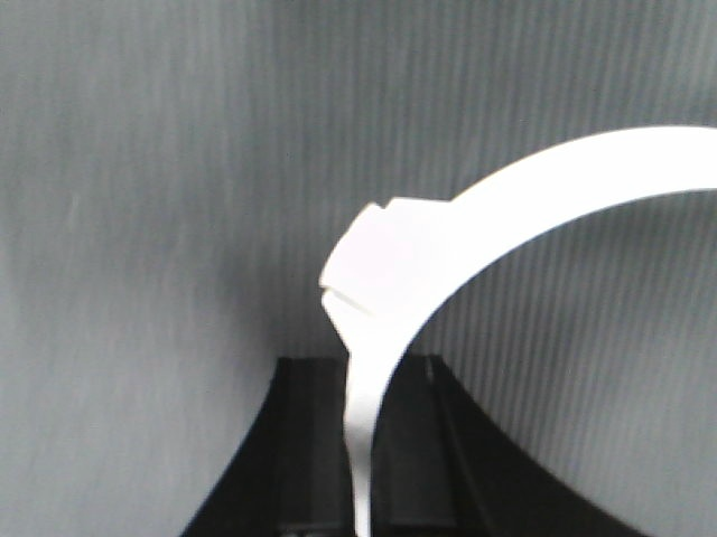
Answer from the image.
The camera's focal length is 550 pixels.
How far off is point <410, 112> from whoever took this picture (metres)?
0.110m or so.
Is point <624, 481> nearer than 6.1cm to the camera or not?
No
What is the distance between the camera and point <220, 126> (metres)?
0.109m from the camera.
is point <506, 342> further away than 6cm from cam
Yes
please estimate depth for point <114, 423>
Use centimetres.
The camera is 12.8cm from point <114, 423>.
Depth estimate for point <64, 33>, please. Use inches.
About 3.9in from the camera.
